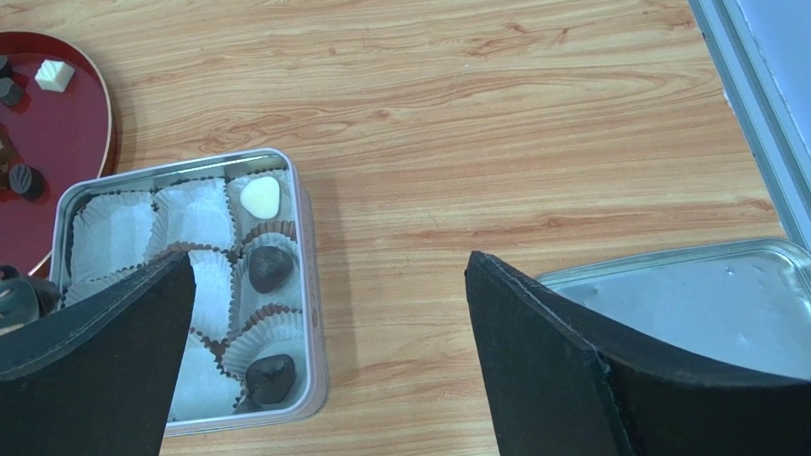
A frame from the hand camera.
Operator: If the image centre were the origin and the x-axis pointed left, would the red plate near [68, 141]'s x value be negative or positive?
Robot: positive
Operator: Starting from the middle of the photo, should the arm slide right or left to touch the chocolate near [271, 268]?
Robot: left
